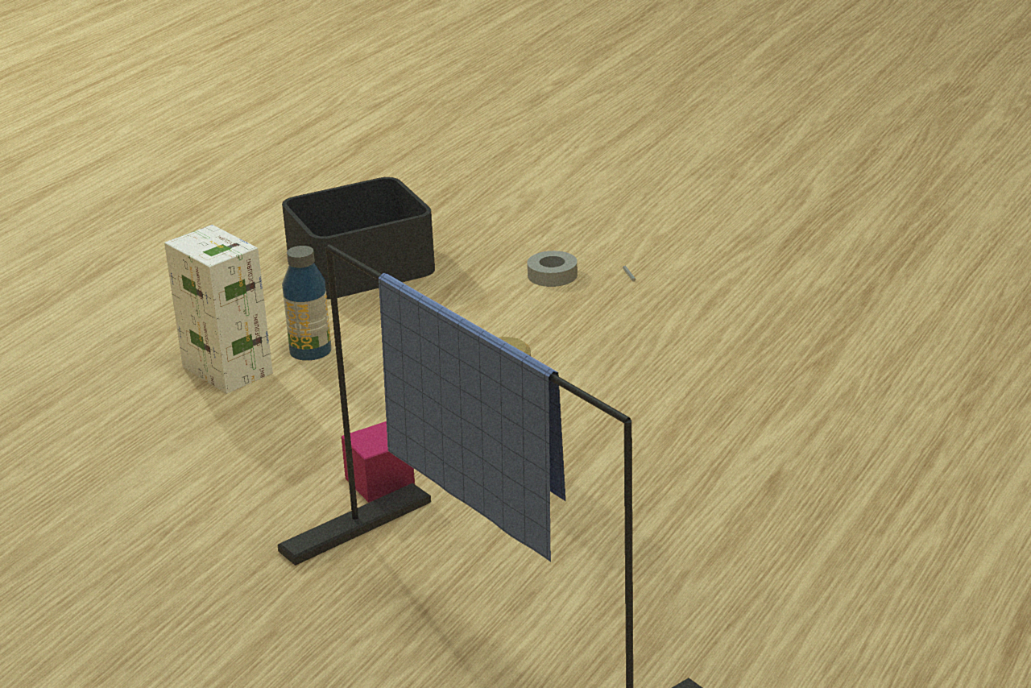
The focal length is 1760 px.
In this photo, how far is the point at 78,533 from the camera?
1726 mm

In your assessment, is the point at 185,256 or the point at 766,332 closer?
the point at 185,256

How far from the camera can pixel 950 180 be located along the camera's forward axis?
7.848 feet

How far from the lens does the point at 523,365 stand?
1371 millimetres

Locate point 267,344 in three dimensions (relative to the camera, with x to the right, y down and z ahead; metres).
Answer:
(-0.279, 0.000, 1.971)

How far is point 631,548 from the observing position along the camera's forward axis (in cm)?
134.5

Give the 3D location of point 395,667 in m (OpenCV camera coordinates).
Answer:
(-0.105, 0.281, 1.529)

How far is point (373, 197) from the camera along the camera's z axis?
7.436ft

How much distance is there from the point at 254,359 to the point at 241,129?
776mm

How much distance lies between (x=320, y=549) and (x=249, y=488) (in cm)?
14.6

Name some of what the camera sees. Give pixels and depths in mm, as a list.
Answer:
- block [375, 463]: 1738 mm
- bottle [305, 306]: 1982 mm

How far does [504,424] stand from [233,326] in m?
0.599

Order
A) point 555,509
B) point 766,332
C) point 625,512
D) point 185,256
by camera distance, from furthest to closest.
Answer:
point 766,332 > point 185,256 > point 555,509 > point 625,512

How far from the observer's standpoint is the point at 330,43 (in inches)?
117.47

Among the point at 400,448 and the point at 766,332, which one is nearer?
the point at 400,448

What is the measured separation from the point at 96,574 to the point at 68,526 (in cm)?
9.4

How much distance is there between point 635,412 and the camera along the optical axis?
188.8 cm

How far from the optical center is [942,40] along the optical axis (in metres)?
2.882
